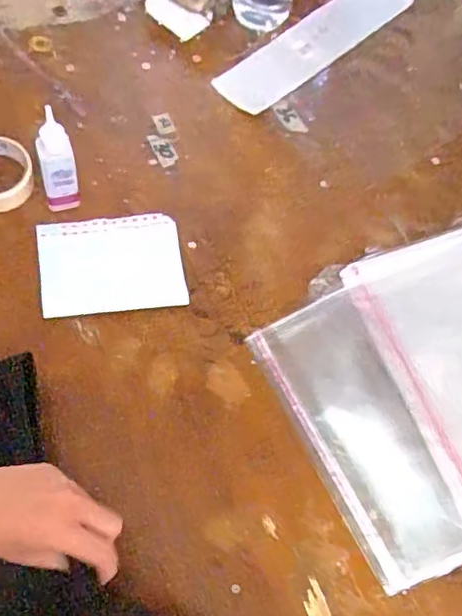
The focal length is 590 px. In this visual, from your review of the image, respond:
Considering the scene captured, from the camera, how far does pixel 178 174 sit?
2.504 feet

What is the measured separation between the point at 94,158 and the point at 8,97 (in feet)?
0.505

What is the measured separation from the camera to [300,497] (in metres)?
0.581

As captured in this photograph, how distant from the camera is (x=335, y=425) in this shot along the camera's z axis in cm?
63.3

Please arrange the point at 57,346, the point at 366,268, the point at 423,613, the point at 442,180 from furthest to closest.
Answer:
1. the point at 442,180
2. the point at 366,268
3. the point at 57,346
4. the point at 423,613

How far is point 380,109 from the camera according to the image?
0.840 metres

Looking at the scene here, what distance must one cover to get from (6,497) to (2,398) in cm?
20.2

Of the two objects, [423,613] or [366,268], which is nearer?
[423,613]

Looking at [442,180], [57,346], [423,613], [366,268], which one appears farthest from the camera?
[442,180]

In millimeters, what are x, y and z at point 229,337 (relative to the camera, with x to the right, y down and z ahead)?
(-4, 36, 663)

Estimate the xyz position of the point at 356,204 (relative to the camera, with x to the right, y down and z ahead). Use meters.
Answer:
(0.148, -0.119, 0.769)

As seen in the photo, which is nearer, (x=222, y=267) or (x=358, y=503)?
(x=358, y=503)

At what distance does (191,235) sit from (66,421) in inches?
10.41

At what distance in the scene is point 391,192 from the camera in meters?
0.781

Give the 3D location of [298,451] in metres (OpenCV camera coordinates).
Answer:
(0.068, 0.151, 0.604)

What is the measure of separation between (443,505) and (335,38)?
0.627 metres

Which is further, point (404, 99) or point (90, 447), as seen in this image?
point (404, 99)

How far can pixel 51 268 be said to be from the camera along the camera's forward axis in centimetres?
65.9

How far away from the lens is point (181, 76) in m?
0.831

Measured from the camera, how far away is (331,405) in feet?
2.101

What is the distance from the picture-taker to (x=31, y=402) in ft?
1.949

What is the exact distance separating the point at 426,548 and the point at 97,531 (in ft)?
1.111

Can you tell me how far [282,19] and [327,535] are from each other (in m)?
0.676
